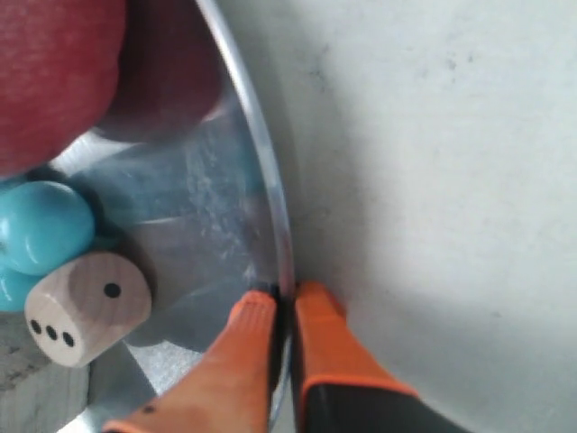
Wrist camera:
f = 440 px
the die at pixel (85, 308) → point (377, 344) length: 3.4 inches
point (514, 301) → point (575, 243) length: 0.8 inches
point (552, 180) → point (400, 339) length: 2.2 inches
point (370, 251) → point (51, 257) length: 3.7 inches
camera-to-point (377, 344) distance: 5.0 inches
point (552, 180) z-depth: 3.7 inches
